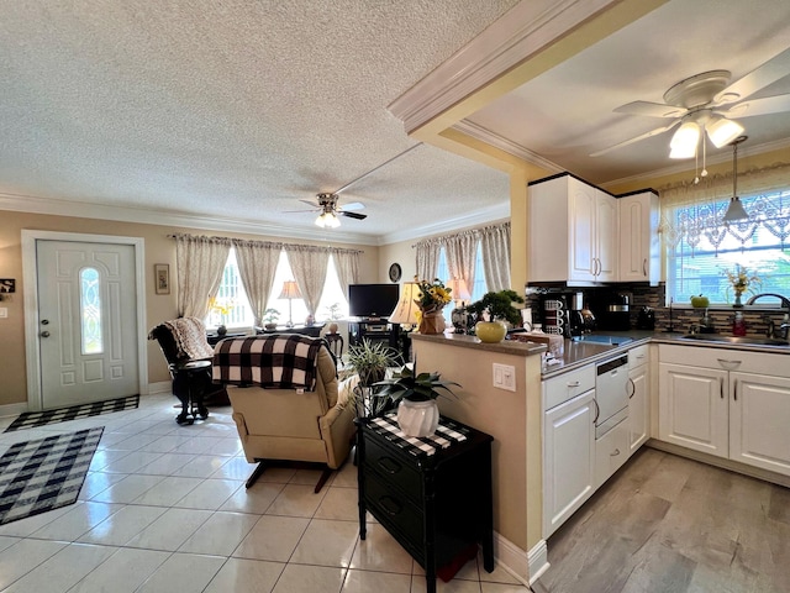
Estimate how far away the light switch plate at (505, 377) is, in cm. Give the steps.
Edge pixels: (504, 364), (504, 390)
Actual size ≈ 12.2 cm
Apparent size = 390 − 364 = 26 px
Focal length ≈ 320 px
Distance = focal length × actual size ÷ apparent size = 320 × 12.2 ÷ 26 = 150.2 cm
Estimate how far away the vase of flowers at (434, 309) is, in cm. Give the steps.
Edge pixels: (436, 278), (435, 334)
Actual size ≈ 34.7 cm
Apparent size = √((436 − 435)² + (334 − 278)²) = 56 px
Distance = focal length × actual size ÷ apparent size = 320 × 34.7 ÷ 56 = 198.3 cm
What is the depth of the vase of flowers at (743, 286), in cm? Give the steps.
Edge pixels: (739, 264), (739, 307)
Actual size ≈ 35.4 cm
Apparent size = 307 − 264 = 43 px
Distance = focal length × actual size ÷ apparent size = 320 × 35.4 ÷ 43 = 263.4 cm
